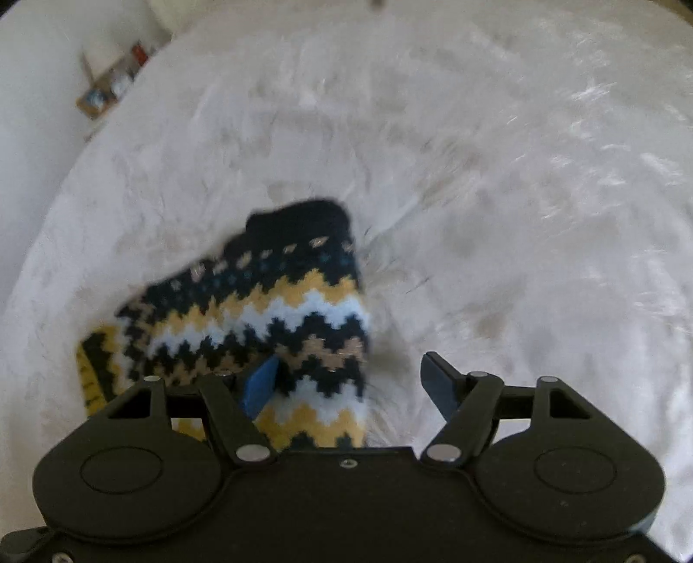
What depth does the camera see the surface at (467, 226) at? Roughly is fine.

The depth is 19 cm.

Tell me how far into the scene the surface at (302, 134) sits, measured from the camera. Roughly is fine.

Approximately 28 cm.

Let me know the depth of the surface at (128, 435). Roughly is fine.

It's roughly 5 cm from the lens.

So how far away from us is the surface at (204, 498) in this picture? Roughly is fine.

Roughly 4 cm.

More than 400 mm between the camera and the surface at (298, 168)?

No.

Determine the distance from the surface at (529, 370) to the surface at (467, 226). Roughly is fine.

Looks like 9 cm.

